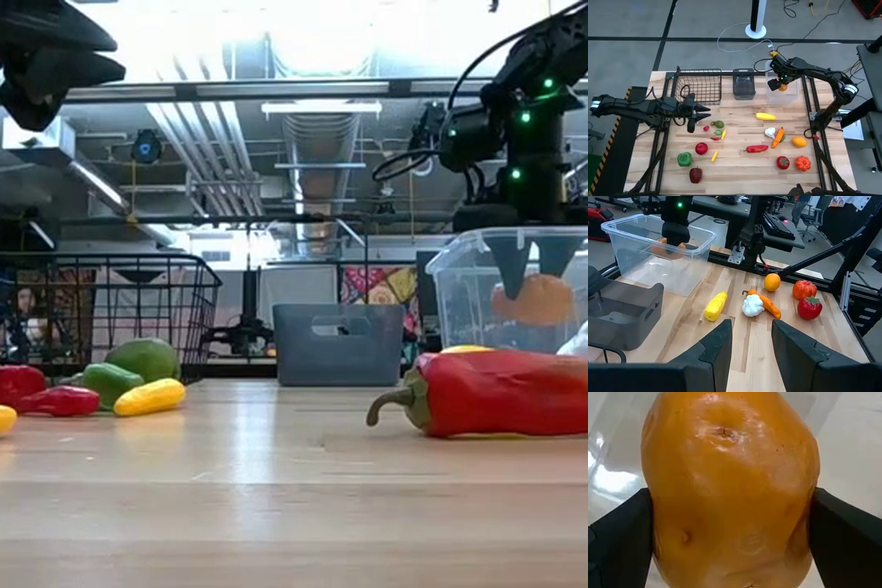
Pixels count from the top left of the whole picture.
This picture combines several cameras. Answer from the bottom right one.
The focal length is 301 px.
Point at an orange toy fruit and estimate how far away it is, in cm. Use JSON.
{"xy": [729, 492], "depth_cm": 8.6}
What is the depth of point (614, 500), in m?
0.20
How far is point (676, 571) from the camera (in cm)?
9.5
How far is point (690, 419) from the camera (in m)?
0.09
